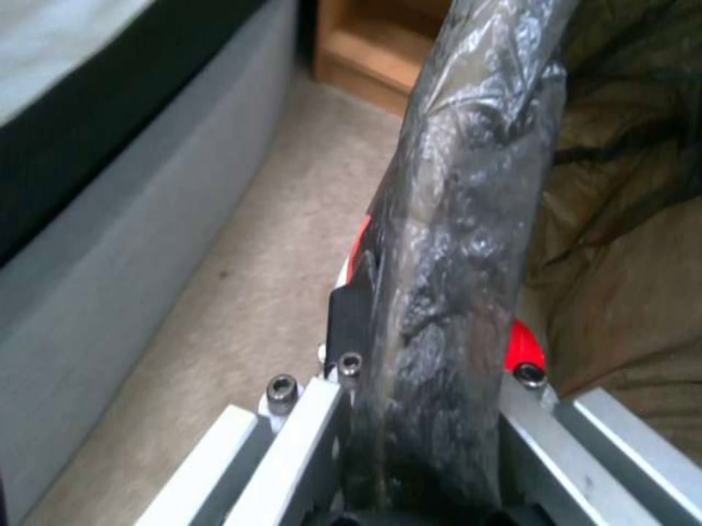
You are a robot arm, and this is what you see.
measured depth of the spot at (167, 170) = 16.2 in.
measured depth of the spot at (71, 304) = 13.1 in.
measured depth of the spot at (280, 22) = 24.4 in.
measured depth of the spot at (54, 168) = 12.5 in.
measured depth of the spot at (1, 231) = 11.4 in.
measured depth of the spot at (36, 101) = 11.2 in.
